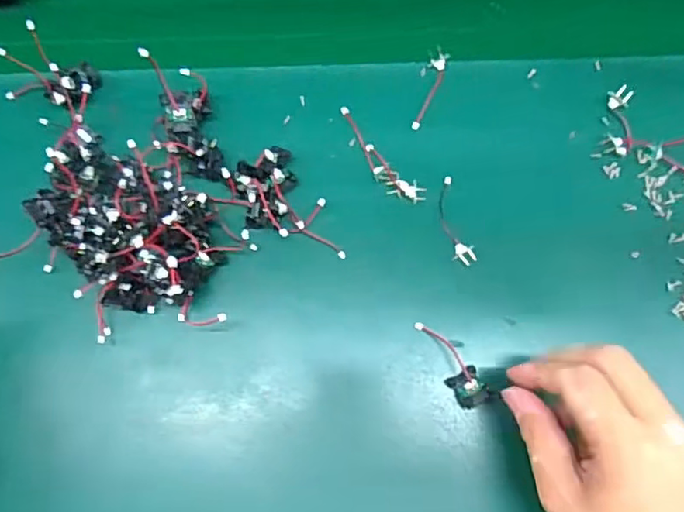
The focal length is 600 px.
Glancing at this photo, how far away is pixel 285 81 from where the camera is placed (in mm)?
450

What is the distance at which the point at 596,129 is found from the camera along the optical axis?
0.45 meters

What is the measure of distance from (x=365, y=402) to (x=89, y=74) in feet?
1.01

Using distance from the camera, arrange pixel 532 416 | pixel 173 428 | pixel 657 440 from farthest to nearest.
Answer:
pixel 173 428
pixel 532 416
pixel 657 440

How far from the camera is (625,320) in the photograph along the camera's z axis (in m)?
0.42

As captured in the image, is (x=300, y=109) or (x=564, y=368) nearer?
(x=564, y=368)

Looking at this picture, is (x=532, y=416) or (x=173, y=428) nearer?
(x=532, y=416)

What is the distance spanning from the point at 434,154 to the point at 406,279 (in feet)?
0.31

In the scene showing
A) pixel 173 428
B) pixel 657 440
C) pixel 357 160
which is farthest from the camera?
pixel 357 160

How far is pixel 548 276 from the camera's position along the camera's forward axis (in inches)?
16.74

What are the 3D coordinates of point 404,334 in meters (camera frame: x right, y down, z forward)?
(0.042, 0.054, 0.409)

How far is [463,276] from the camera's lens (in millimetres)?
417

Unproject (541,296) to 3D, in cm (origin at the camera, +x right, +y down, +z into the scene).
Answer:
(13.6, 2.9, 42.2)

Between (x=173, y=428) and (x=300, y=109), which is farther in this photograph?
(x=300, y=109)

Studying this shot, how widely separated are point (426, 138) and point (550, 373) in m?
0.19

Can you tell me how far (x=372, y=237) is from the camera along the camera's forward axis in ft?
1.38

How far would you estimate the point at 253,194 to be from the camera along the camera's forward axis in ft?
1.35

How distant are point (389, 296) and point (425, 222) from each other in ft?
0.19

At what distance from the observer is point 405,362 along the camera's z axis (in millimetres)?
406

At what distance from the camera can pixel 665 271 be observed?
0.43m

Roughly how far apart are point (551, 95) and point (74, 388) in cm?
39.9

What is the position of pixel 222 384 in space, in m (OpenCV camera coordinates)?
(-0.082, 0.089, 0.402)

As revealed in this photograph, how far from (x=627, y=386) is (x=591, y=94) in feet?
0.75
